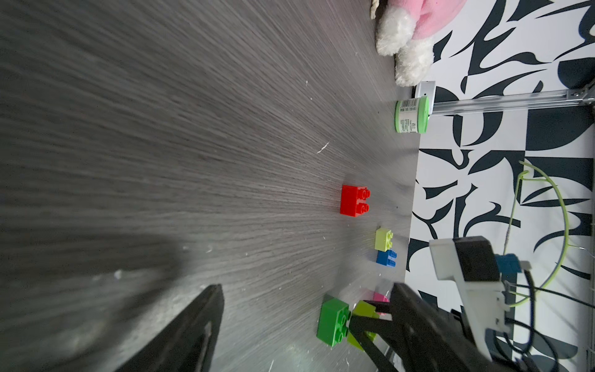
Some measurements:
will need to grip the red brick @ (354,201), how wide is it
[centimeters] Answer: 3.1
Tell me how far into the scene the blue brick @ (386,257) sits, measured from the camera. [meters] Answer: 0.382
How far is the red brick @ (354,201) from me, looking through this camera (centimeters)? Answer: 23.1
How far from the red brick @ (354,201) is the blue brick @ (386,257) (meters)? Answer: 0.211
